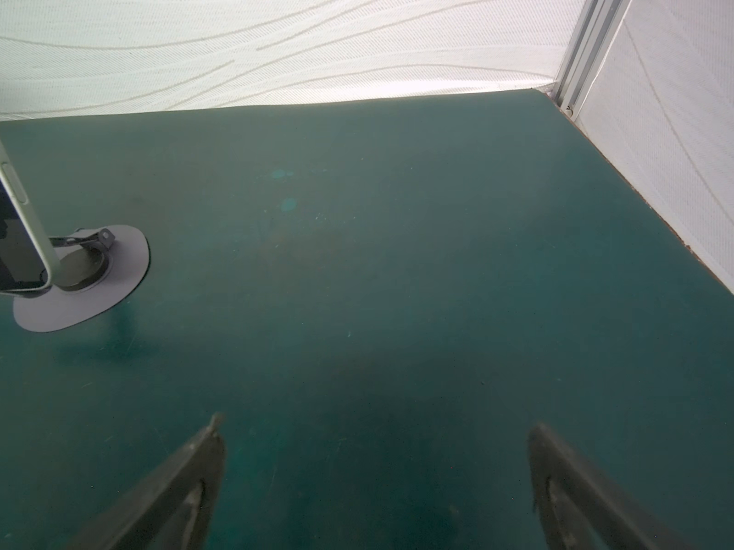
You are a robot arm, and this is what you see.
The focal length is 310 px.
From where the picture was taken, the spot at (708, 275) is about 20cm away.
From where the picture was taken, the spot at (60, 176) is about 29cm away.
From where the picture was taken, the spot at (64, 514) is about 15cm away.
